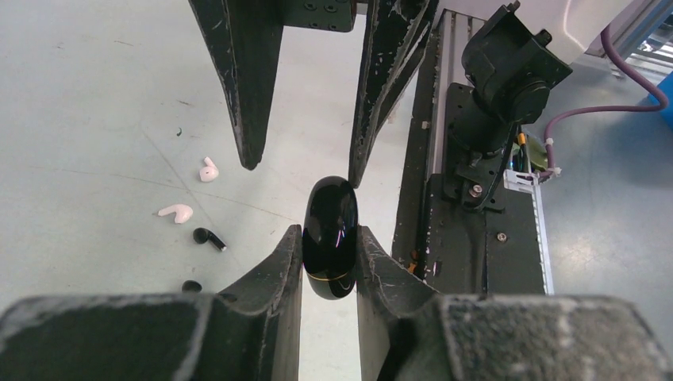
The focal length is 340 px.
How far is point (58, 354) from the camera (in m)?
0.031
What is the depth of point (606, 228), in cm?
38.1
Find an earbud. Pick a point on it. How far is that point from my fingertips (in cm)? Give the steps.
Where the fingertips would meet: at (333, 231), depth ~ 14.9 cm
Earbud: at (183, 212), depth ~ 31.0 cm
Ahead = object depth - fingertip depth = 31.0 - 14.9 = 16.1 cm
Right of the fingertips ~ -13.9 cm
Down from the fingertips ~ 0.2 cm
Straight-line distance = sqrt(ahead**2 + right**2 + down**2) = sqrt(16.1**2 + (-13.9)**2 + 0.2**2) = 21.3 cm
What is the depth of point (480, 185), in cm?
37.3
